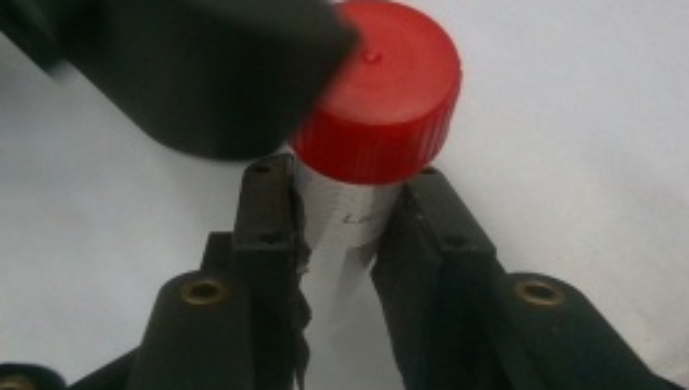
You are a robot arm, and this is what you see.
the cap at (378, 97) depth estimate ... 0.061 metres
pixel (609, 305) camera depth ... 0.209 metres
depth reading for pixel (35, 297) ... 0.188 metres
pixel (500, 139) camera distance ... 0.242 metres
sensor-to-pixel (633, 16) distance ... 0.285 metres
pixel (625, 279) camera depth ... 0.215 metres
